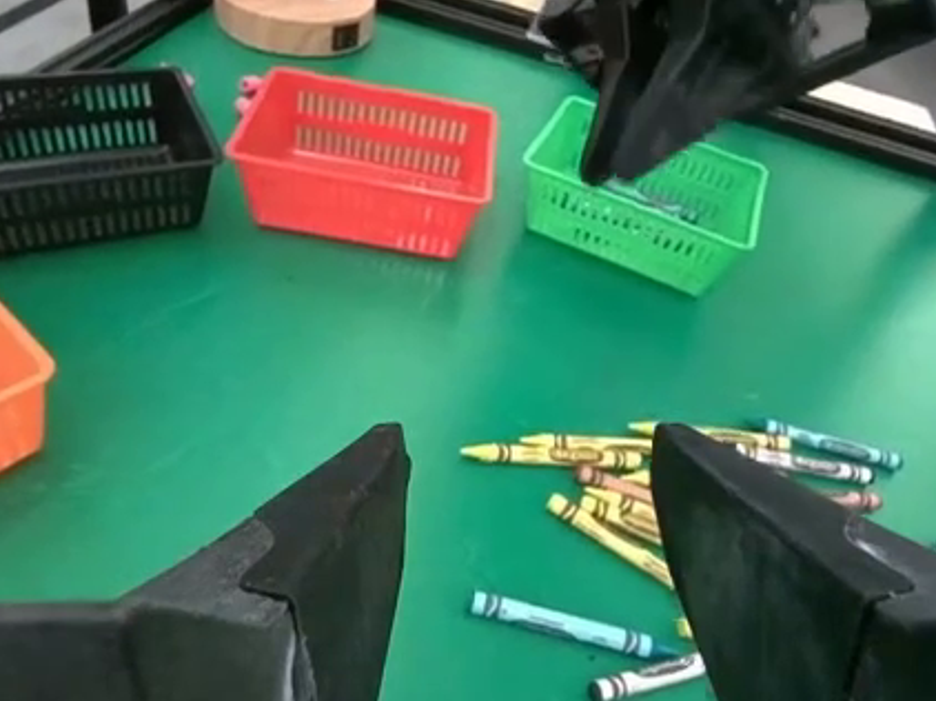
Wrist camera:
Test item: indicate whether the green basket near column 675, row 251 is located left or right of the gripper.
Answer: Right.
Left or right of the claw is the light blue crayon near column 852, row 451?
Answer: Right.
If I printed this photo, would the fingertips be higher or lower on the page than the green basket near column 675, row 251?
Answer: Lower.
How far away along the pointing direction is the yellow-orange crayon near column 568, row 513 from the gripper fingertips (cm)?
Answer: 19.4 cm.
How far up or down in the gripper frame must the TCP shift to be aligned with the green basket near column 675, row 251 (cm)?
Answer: 5.0 cm down.
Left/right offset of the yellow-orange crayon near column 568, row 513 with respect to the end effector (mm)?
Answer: 39 mm right.
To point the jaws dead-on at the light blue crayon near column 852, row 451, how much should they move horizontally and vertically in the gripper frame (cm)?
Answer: 20.9 cm right, then 14.4 cm down.
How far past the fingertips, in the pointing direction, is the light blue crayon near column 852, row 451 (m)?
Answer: 0.262 m.
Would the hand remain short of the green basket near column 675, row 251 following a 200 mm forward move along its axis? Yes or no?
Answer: Yes.
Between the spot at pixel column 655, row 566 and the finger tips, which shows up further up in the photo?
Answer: The finger tips.
